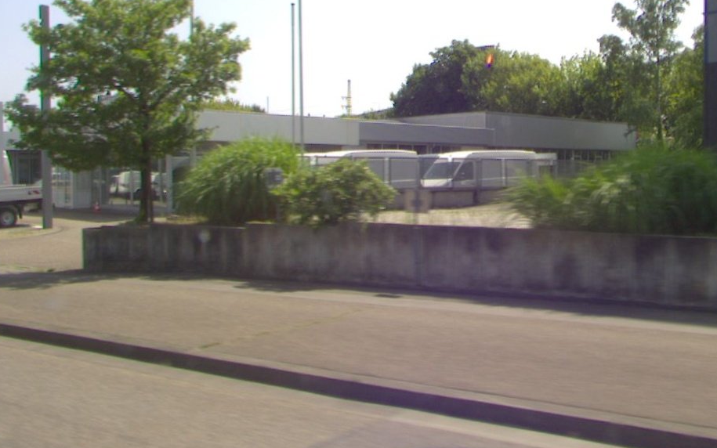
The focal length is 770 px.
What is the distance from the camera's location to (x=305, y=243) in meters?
12.0

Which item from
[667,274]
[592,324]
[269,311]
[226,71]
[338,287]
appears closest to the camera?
[592,324]

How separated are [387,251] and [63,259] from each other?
10413 mm

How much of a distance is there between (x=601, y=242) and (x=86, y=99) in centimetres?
1191

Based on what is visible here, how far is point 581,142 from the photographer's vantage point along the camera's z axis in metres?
59.3

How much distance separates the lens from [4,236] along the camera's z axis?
84.2 feet

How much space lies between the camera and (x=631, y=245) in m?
8.71

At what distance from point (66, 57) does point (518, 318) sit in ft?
30.3

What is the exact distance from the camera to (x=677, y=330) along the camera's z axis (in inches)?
283

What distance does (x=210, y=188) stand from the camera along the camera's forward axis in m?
13.7

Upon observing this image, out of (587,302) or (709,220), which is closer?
(587,302)

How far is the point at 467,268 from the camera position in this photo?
1013 cm

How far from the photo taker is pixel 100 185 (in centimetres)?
3877

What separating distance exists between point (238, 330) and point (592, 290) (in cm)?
415

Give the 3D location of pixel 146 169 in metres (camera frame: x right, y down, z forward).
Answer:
(-4.09, -1.04, 15.60)

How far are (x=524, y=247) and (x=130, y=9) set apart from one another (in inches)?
347

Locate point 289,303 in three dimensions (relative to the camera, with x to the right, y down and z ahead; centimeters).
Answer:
(-83, 94, 974)

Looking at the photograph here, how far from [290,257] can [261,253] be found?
0.64m

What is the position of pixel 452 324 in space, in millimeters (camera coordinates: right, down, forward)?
(977, 991, 7885)

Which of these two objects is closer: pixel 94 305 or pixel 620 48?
pixel 94 305

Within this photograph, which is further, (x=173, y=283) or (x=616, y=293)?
(x=173, y=283)

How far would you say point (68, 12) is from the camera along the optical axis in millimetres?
15040

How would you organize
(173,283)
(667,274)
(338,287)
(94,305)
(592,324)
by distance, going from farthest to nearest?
(173,283), (338,287), (94,305), (667,274), (592,324)
